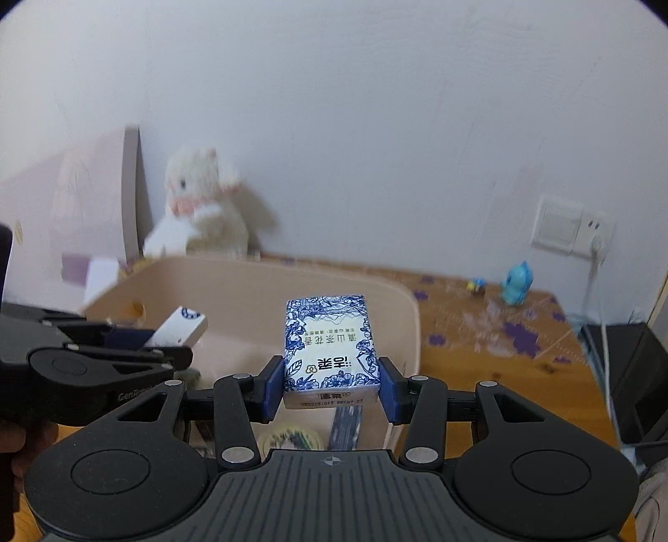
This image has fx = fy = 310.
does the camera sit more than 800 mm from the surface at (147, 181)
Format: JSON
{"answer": false}

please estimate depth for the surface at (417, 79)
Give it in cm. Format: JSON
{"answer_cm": 37.7}

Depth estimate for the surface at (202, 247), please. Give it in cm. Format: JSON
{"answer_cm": 41.6}

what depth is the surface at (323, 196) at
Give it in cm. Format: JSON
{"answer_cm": 51.8}

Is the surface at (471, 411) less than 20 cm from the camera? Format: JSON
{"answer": true}

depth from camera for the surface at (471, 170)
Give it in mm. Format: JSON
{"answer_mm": 431}

